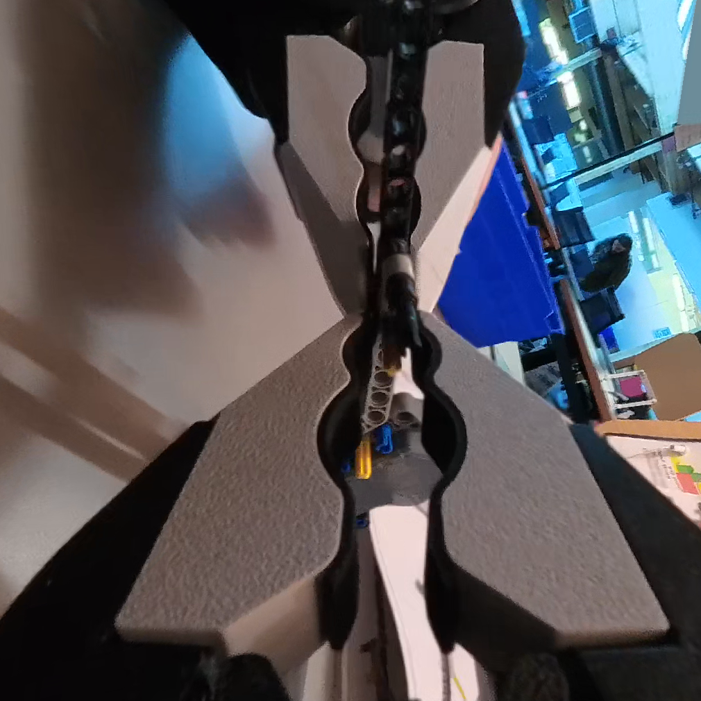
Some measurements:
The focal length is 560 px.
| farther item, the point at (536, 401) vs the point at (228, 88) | The point at (228, 88). |
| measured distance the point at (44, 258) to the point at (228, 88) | 18.6cm. |
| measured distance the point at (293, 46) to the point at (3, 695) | 18.0cm. |
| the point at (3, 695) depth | 6.0cm. |
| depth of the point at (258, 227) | 29.2cm. |
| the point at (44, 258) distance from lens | 17.5cm. |
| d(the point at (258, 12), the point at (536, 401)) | 16.2cm. |
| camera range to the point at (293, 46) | 18.2cm. |
